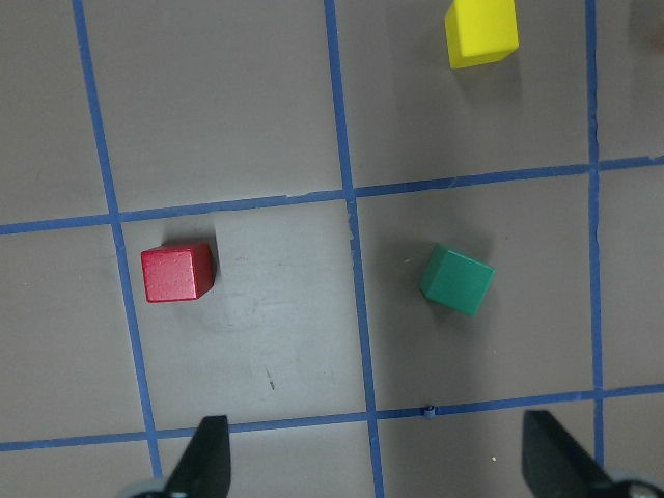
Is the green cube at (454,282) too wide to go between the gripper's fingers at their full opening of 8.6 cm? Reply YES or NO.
NO
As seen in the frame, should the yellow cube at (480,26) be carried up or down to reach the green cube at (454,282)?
down
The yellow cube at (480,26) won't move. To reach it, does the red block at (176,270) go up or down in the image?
up
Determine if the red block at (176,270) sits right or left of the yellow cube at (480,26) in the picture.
left
